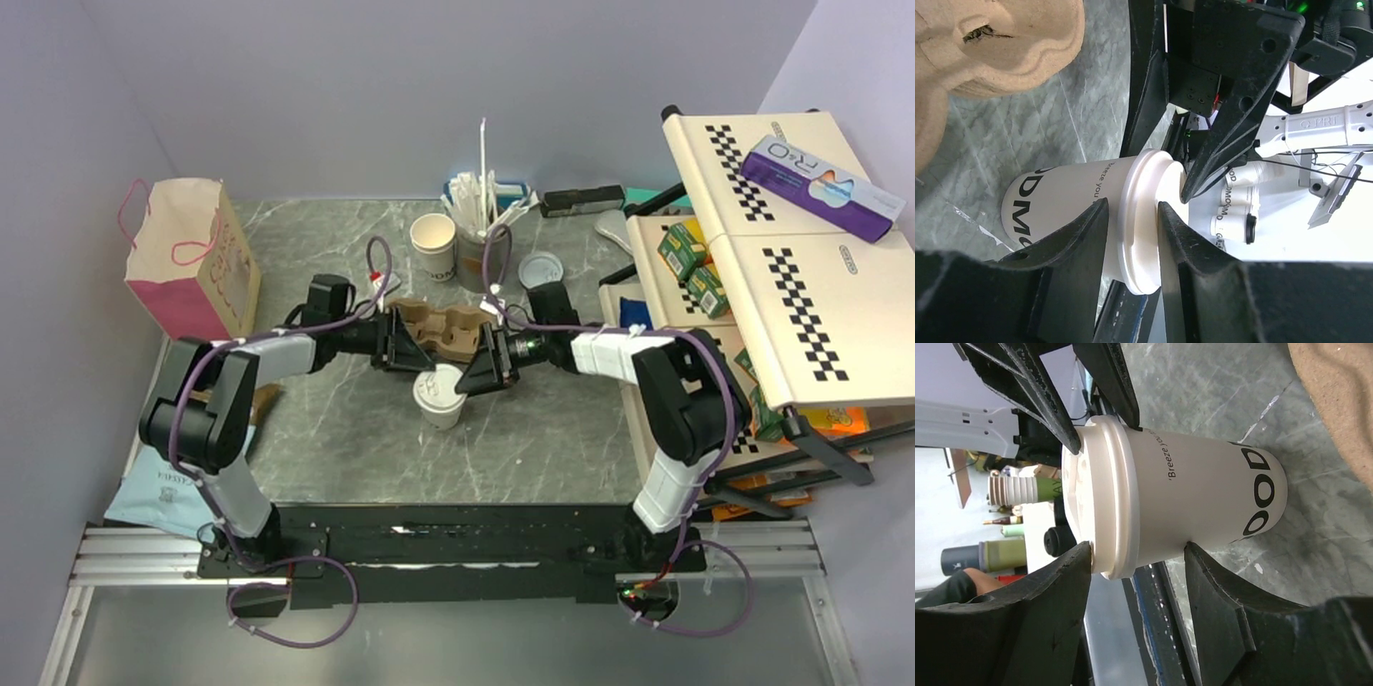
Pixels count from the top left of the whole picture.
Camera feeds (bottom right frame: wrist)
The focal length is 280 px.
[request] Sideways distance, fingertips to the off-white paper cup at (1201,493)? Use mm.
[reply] Right: 31 mm
